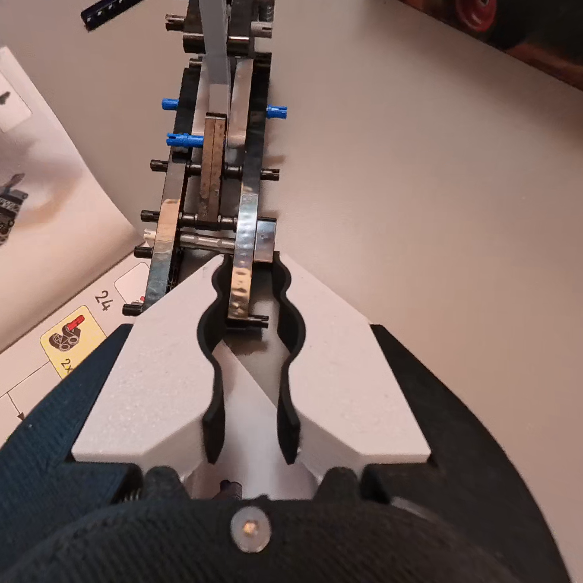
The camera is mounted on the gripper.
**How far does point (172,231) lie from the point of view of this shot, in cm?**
13.4cm from the camera.

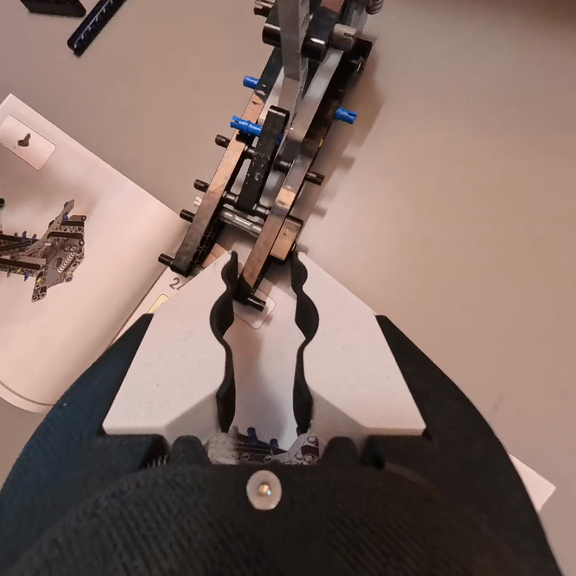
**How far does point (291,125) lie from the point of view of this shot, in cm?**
13.3cm from the camera.

